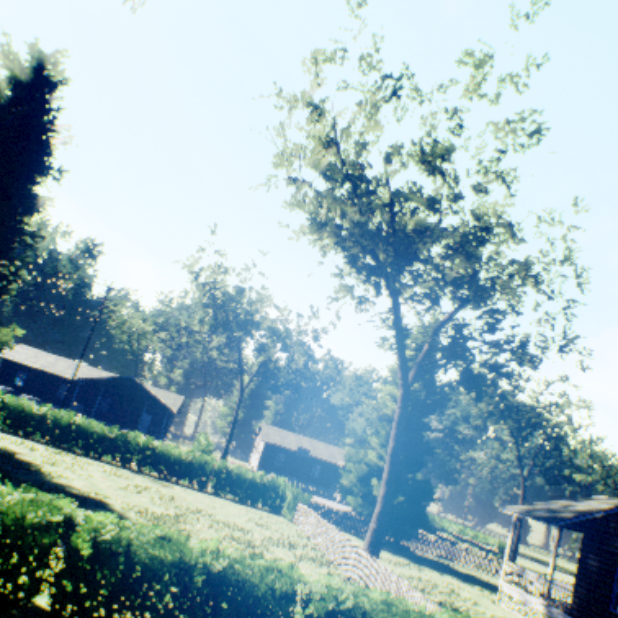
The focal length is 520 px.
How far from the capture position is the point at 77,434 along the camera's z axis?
32088 mm

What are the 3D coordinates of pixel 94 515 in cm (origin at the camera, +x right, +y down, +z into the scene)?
(-407, 394, 954)

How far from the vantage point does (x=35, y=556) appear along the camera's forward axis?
8.54m

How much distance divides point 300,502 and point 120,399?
37493 millimetres

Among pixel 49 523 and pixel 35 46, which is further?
pixel 35 46

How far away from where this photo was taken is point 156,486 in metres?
28.2

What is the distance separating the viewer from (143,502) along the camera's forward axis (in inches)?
870

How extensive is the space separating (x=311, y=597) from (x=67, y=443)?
89.8 ft

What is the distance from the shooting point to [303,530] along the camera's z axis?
27.9m

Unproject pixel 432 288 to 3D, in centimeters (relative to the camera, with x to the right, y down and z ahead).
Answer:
(723, -105, 3124)

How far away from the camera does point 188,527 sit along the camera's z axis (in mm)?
20015

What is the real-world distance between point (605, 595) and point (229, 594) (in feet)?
57.7

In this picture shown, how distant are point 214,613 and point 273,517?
76.0ft

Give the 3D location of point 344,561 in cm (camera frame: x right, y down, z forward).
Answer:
(137, 1015, 2031)

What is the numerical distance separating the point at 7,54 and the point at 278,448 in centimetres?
5213

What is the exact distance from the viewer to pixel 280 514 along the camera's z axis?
1314 inches

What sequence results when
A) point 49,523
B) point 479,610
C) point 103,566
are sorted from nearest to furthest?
1. point 49,523
2. point 103,566
3. point 479,610

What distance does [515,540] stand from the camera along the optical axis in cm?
5600

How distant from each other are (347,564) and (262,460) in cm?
4803

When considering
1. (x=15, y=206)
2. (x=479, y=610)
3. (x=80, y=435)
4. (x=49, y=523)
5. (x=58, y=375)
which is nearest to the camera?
(x=49, y=523)

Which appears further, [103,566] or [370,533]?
[370,533]

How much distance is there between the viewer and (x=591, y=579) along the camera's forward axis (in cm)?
2050

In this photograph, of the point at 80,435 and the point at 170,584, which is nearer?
the point at 170,584
